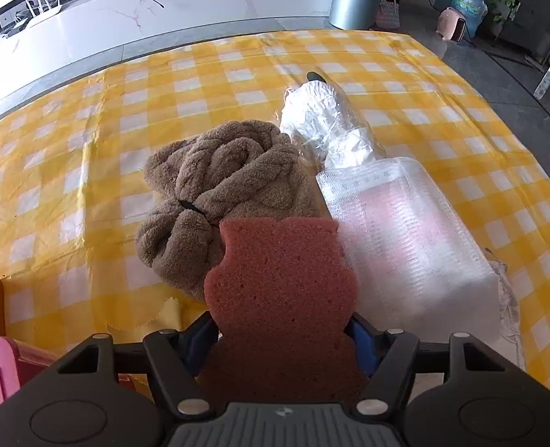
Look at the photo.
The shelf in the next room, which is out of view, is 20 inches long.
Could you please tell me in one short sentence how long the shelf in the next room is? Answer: The shelf in the next room is 20 inches long.
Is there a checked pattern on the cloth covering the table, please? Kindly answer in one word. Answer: Yes
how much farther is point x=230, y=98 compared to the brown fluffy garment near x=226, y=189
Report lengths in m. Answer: 0.127 m
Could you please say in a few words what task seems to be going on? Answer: Picking up tabletop items
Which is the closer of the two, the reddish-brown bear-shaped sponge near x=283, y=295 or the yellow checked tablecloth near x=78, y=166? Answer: the reddish-brown bear-shaped sponge
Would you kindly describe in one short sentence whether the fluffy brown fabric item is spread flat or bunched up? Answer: The fluffy brown fabric item is bunched up.
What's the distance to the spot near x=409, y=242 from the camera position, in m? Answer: 0.158 m
